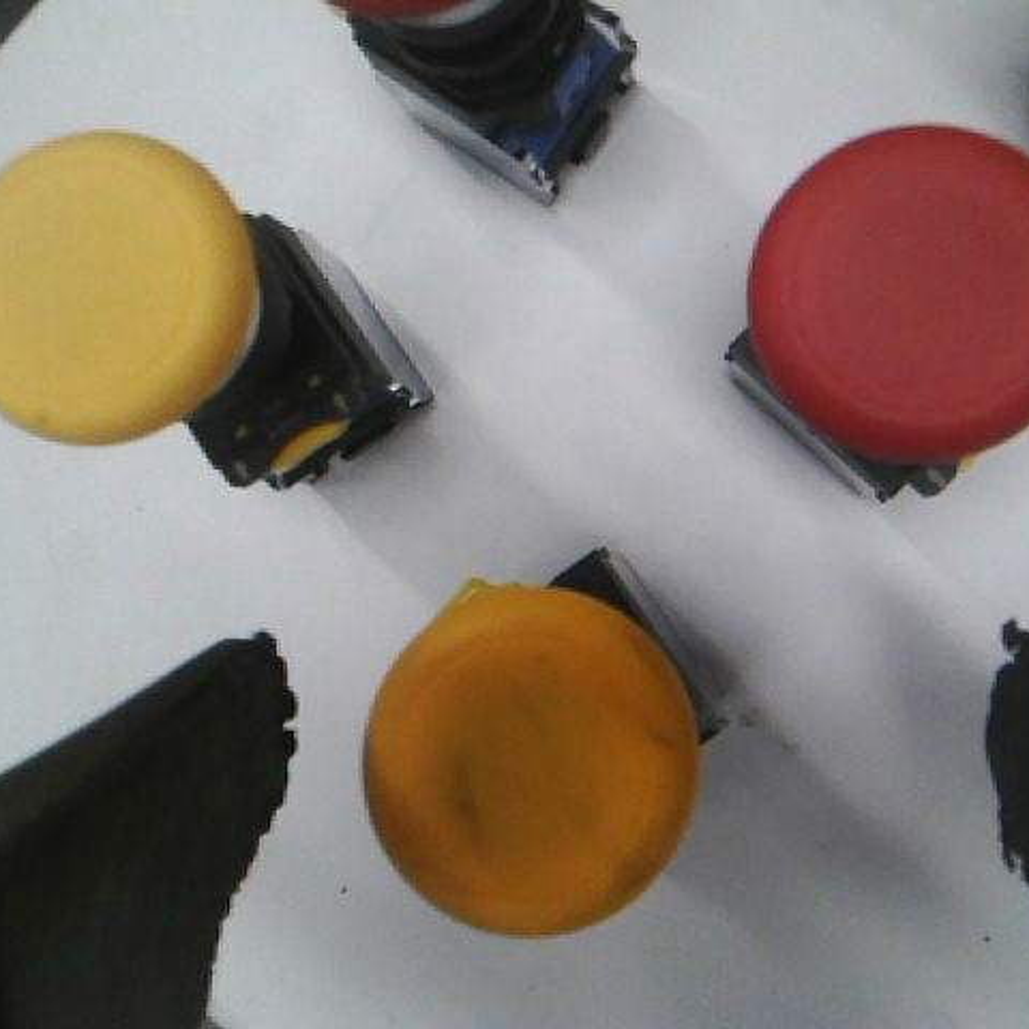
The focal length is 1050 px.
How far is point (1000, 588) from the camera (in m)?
0.18
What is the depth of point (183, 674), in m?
0.09
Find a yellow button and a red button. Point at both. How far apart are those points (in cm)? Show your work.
Yellow button: at (108, 273), depth ≈ 12.4 cm
Red button: at (922, 284), depth ≈ 11.6 cm
Gap in the image plane ≈ 9.3 cm
Depth gap = 12.4 - 11.6 = 0.8 cm
Total distance = √(gap in the image plane² + depth gap²) = √(9.3² + 0.8²) = 9.3 cm
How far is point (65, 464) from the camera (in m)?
0.20
